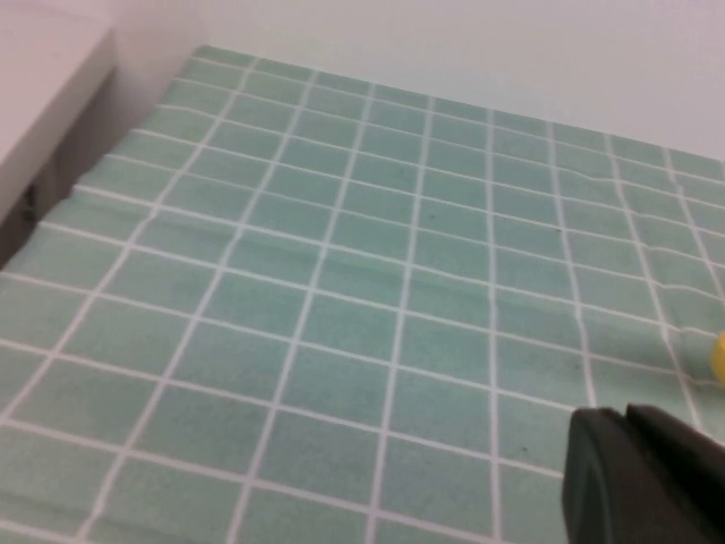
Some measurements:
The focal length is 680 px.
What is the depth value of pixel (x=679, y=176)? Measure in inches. It's 21.1 in away.
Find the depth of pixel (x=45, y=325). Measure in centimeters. Estimated at 31.0 cm.
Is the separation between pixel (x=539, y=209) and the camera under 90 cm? Yes
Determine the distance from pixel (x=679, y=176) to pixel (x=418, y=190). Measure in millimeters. 225 mm
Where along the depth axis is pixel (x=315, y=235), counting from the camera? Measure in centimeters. 39.7 cm or so.
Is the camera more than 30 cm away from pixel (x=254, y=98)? Yes
